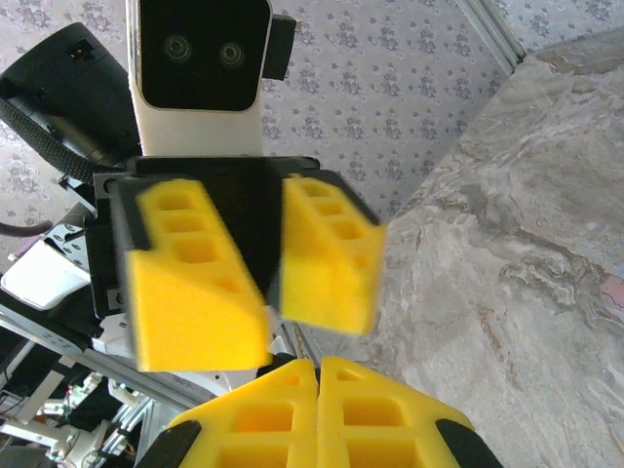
From the viewpoint of this photo, the spot at pixel (x=485, y=175) is 631 millimetres away.
From the lens, the spot at pixel (x=17, y=245) is about 661 millimetres away.
Of the two, the spot at pixel (x=575, y=187) and the spot at pixel (x=19, y=78), the one nearest the camera is the spot at pixel (x=19, y=78).
Of the spot at pixel (x=603, y=333) and the spot at pixel (x=188, y=241), the one with the larger depth is the spot at pixel (x=603, y=333).
